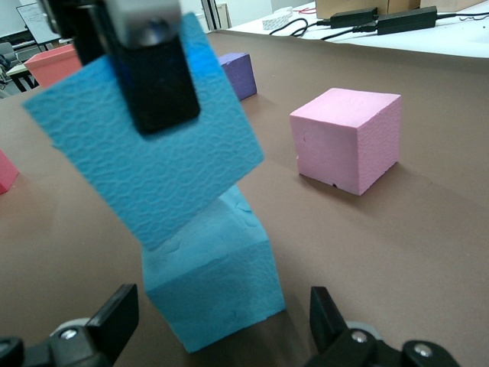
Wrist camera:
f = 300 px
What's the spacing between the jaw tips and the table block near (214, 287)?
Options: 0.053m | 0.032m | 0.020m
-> 0.020m
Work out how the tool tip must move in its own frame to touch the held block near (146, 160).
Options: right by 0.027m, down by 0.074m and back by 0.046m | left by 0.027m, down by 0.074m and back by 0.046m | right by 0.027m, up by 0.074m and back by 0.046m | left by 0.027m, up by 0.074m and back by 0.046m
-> left by 0.027m, up by 0.074m and back by 0.046m
